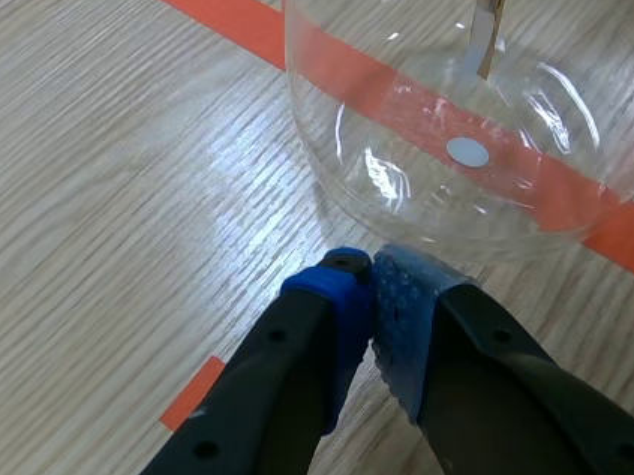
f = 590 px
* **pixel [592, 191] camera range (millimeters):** 159
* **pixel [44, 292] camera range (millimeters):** 162
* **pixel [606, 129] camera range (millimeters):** 169
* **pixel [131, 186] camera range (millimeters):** 177
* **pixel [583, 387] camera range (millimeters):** 77
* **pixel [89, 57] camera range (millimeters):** 206
